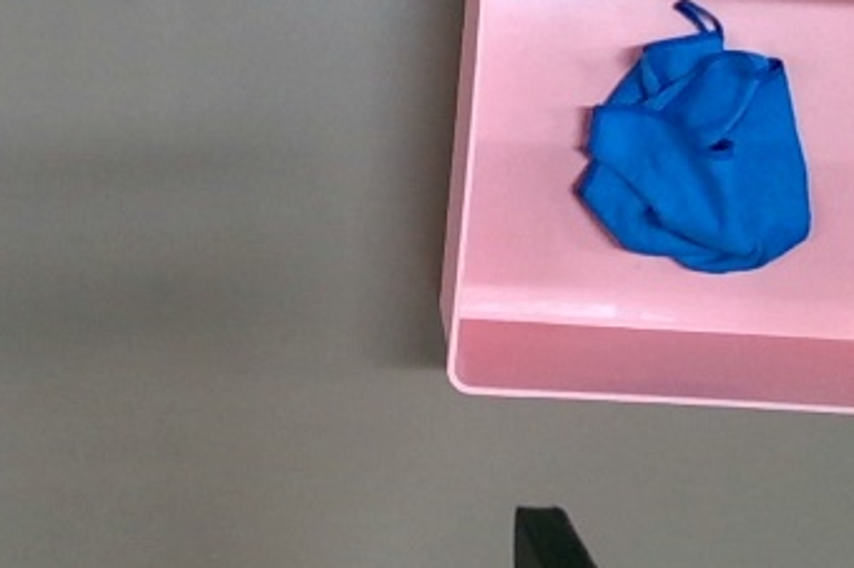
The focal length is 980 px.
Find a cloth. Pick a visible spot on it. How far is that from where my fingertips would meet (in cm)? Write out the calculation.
Where the fingertips would meet: pixel (228, 529), depth ≈ 16.4 cm
Cloth: pixel (691, 182), depth ≈ 56.9 cm
Ahead = object depth − fingertip depth = 56.9 − 16.4 = 40.5 cm
Right of the fingertips ≈ 24.5 cm
Down from the fingertips ≈ -5.5 cm
Straight-line distance = √(ahead² + right² + down²) = √(40.5² + 24.5² + (-5.5)²) = 47.7 cm
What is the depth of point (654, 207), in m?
0.581
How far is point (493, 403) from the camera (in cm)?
64.3
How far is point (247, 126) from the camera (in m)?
0.612
